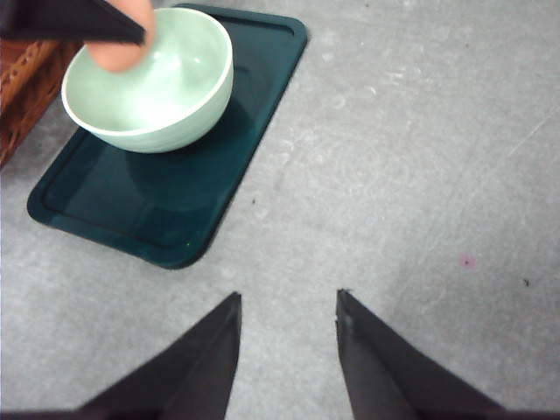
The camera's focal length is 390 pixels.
Seen from the camera, the spot at (234, 213) lies at a depth of 31 cm.
Seen from the camera, the spot at (240, 174) lies at a depth of 32 cm.
Seen from the camera, the spot at (105, 276) lies at a depth of 30 cm.
Seen from the camera, the spot at (402, 206) lies at a depth of 29 cm.
Seen from the camera, the spot at (250, 307) lies at a depth of 27 cm.
Seen from the camera, the spot at (25, 155) lies at a depth of 36 cm.
From the spot at (234, 213) to the spot at (250, 307) it is 7 cm.
